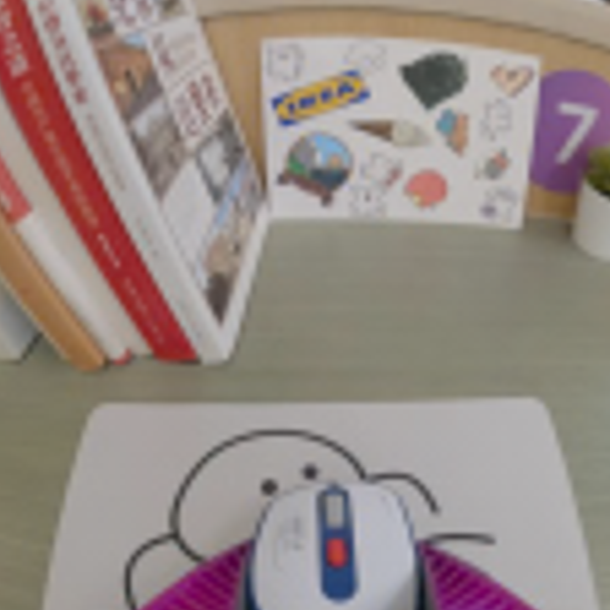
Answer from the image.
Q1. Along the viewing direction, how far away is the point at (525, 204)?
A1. 0.381 meters

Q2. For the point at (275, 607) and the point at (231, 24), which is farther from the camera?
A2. the point at (231, 24)

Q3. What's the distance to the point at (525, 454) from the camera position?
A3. 0.218 meters

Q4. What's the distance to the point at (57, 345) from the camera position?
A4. 0.266 meters

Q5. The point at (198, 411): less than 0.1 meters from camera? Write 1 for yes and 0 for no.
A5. 0

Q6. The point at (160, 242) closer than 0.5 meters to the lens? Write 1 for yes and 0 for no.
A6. 1

